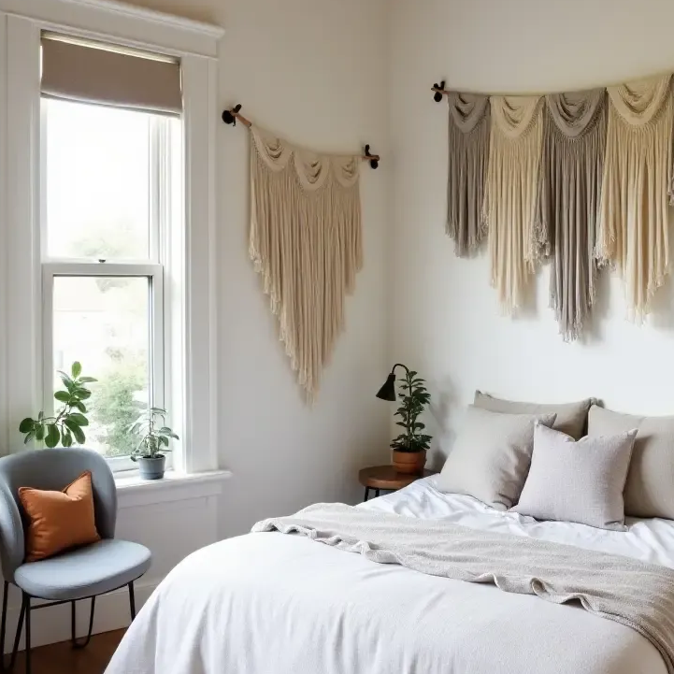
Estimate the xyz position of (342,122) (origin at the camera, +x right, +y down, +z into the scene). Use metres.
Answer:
(0.03, -1.10, 4.27)

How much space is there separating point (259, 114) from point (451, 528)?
6.99ft

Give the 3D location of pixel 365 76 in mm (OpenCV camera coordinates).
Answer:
(154, -1377, 4384)

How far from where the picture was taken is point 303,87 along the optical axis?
4.10m

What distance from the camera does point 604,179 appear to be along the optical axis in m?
3.61

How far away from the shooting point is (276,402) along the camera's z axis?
159 inches

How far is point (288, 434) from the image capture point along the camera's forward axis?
4108 mm

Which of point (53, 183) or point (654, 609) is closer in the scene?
point (654, 609)

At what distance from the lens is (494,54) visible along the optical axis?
4.07 meters

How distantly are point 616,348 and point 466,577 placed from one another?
5.48ft

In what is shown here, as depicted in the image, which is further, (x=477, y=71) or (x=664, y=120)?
(x=477, y=71)

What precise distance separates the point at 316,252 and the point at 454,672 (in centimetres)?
247

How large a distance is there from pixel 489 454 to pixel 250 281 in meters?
1.35

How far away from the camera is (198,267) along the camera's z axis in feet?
12.2

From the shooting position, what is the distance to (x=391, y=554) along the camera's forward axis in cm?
258

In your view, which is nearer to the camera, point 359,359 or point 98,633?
point 98,633

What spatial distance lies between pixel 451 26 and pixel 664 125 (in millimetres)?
1314

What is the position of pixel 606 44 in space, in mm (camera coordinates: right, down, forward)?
(1212, -1318, 3673)

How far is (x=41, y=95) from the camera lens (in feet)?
10.9

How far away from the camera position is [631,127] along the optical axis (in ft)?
11.6

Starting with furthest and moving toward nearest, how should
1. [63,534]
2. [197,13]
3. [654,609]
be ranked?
[197,13] → [63,534] → [654,609]

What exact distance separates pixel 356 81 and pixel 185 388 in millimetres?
1848

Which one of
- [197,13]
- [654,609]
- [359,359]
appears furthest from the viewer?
[359,359]
